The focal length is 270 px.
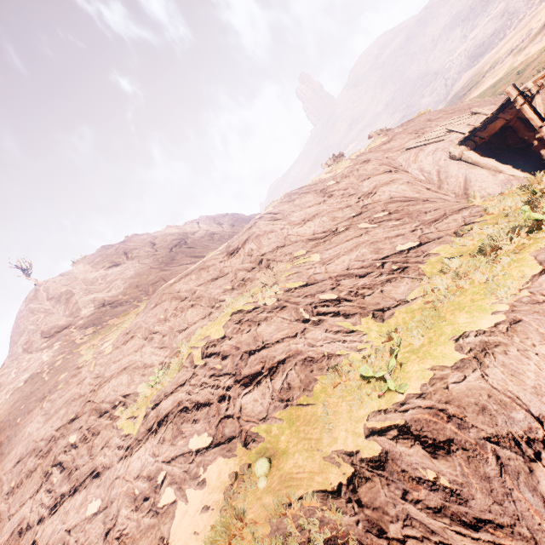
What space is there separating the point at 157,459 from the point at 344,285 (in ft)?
18.6

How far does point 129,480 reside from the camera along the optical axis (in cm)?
566

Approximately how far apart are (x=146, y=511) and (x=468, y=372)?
5784 mm

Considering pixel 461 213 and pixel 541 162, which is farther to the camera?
pixel 541 162

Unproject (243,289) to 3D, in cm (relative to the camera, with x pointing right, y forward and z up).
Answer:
(-105, 1006, -61)

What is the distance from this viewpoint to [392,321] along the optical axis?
18.1 ft

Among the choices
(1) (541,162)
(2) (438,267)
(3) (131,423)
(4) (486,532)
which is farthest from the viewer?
(1) (541,162)

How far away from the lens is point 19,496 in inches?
329

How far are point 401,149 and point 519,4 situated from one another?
10073 centimetres

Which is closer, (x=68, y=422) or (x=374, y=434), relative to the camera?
(x=374, y=434)

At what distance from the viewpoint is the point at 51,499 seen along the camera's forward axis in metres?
7.12

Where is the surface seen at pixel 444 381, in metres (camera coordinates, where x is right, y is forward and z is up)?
(2.19, 3.45, -1.39)

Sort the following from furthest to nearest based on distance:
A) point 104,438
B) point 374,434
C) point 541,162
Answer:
point 541,162, point 104,438, point 374,434

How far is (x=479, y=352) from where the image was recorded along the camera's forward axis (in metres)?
3.54

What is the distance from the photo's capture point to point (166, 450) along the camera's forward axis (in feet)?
18.4

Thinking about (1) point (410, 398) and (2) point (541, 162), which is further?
(2) point (541, 162)

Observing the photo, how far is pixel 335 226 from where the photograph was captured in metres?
10.4

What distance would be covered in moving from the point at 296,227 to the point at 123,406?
8.77 meters

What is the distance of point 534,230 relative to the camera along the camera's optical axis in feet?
16.2

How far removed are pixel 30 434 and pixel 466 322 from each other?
1514 centimetres

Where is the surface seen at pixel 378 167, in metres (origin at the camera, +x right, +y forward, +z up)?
(4.57, 11.73, 4.53)

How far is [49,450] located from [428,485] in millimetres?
11309

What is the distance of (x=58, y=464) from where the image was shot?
317 inches
